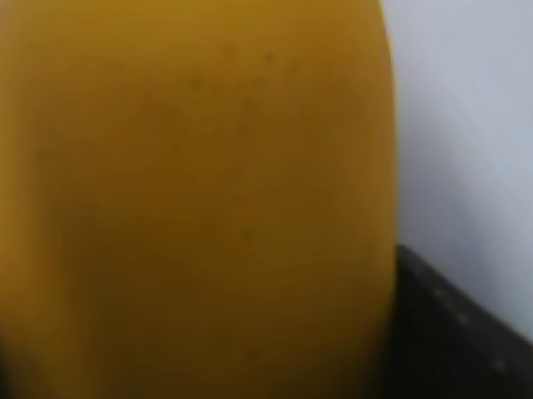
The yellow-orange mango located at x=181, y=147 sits 0.05m from the gripper's fingertips.
